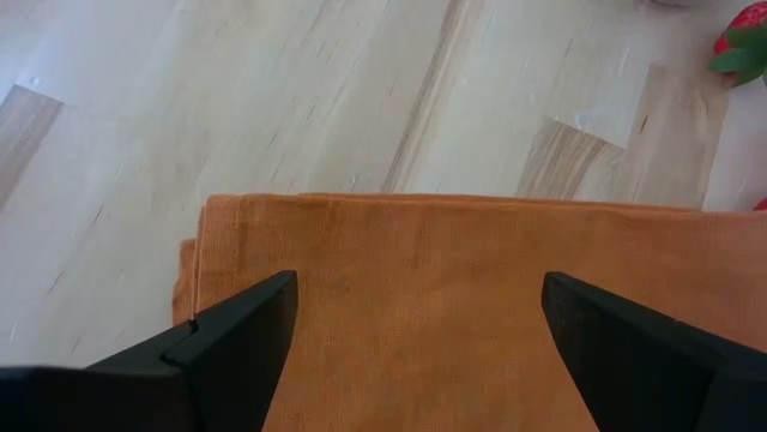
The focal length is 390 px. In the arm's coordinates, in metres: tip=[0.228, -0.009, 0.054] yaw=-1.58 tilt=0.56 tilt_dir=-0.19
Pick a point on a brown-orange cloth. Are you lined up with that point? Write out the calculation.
Brown-orange cloth: at (424, 354)
Spot straight below the gripper: (398, 290)
Error right in the picture ≈ 0.010 m
Error up in the picture ≈ -0.025 m
Picture right, in the arm's axes = (cos(yaw), sin(yaw)) = (cos(-1.58), sin(-1.58)) = (-0.009, -1.000)
Picture up, in the arm's axes = (-sin(yaw), cos(yaw)) = (1.000, -0.009)
Move = error right × picture right + error up × picture up = 0.010 × (-0.009, -1.000) + (-0.025) × (1.000, -0.009) = (-0.025, -0.010) m
Goal = tip + move = (0.228, -0.009) + (-0.025, -0.010) = (0.203, -0.019) m
Distance to move = √((-0.025)² + (-0.010)²) = 0.027 m
Lined up (within 0.02 m)? 0.027 ≥ 0.02, so no
